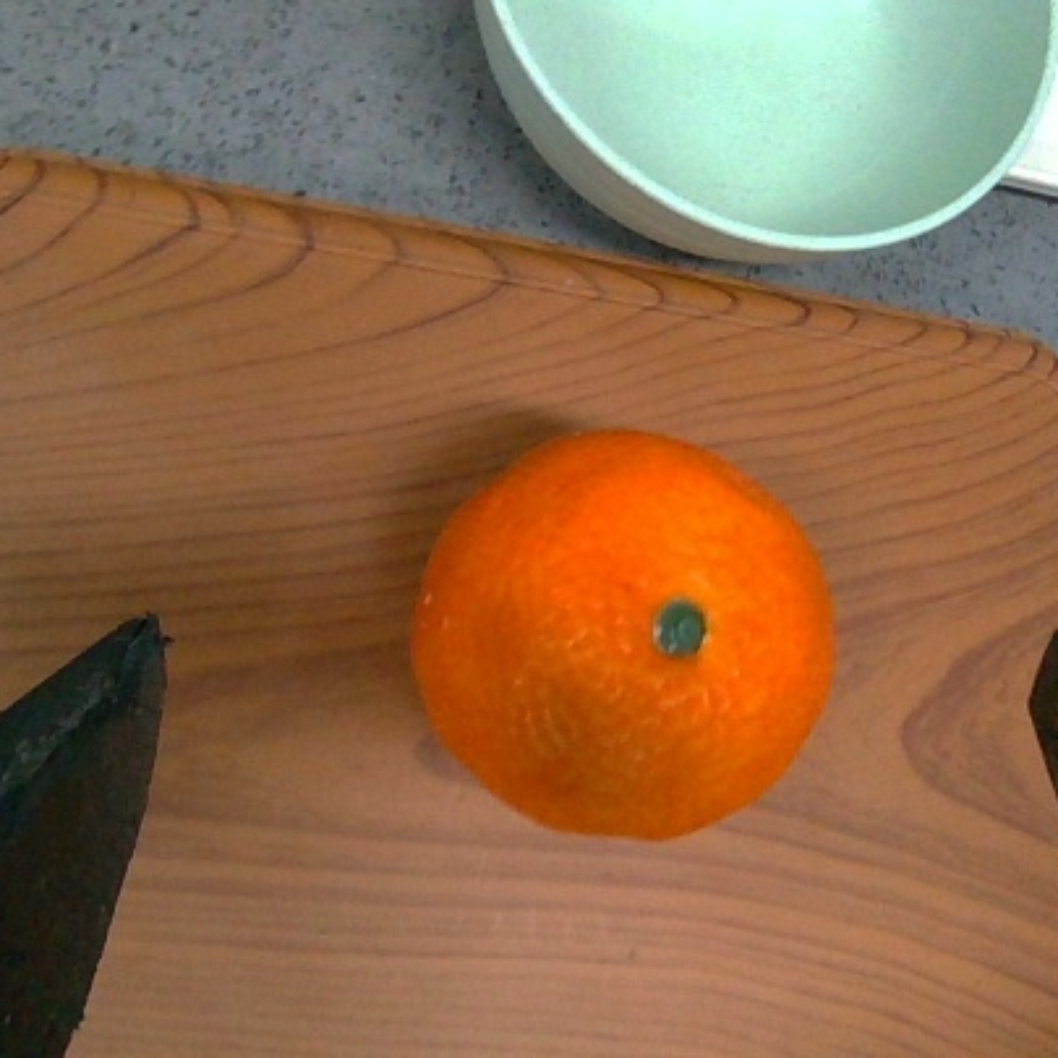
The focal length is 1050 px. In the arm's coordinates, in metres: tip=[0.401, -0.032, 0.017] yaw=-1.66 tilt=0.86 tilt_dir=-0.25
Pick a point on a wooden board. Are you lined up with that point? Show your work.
Wooden board: pixel (121, 393)
Going straight down, the gripper lands at: (459, 721)
Gap right in the image ≈ -0.066 m
Gap up in the image ≈ 0.066 m
Image right, in the arm's axes = (cos(yaw), sin(yaw)) = (cos(-1.66), sin(-1.66)) = (-0.089, -0.996)
Image up, in the arm's axes = (-sin(yaw), cos(yaw)) = (0.996, -0.089)
Move = gap right × image right + gap up × image up = -0.066 × (-0.089, -0.996) + 0.066 × (0.996, -0.089) = (0.072, 0.060) m
New position = tip + move = (0.401, -0.032) + (0.072, 0.060) = (0.473, 0.028) m
Distance to move = √(0.072² + 0.060²) = 0.094 m
Lined up (within 0.02 m)? 0.094 ≥ 0.02, so no
